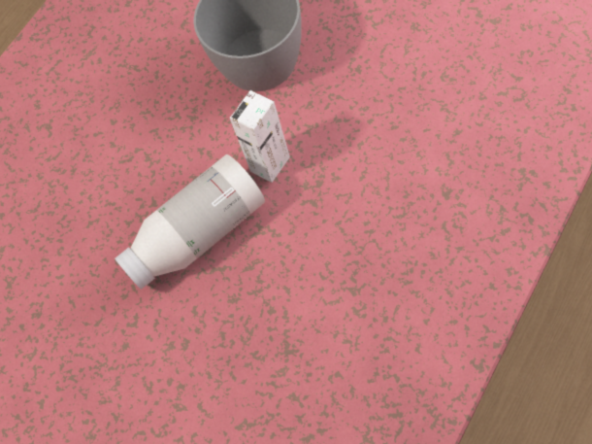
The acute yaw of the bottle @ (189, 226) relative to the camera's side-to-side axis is 40 degrees.
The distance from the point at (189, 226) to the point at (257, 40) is 201 mm.
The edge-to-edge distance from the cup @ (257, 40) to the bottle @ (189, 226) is 71 mm.
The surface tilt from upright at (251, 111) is 90 degrees.
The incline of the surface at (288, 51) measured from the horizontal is 84 degrees.
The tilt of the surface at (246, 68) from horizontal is 85 degrees.
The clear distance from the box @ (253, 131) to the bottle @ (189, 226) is 12 mm.
